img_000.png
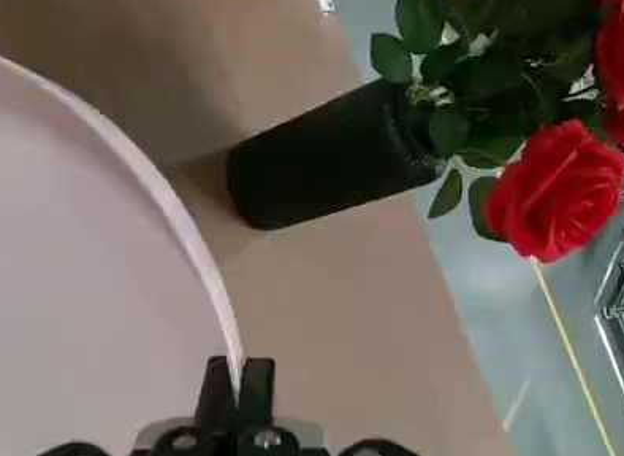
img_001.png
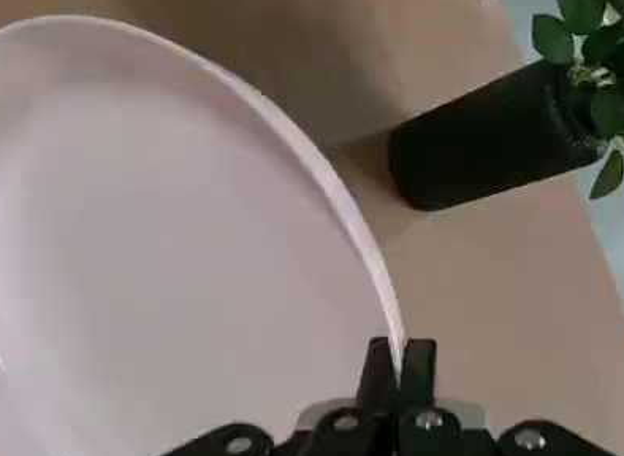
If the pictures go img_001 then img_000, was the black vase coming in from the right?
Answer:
yes
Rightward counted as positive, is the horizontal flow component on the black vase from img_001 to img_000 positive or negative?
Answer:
negative
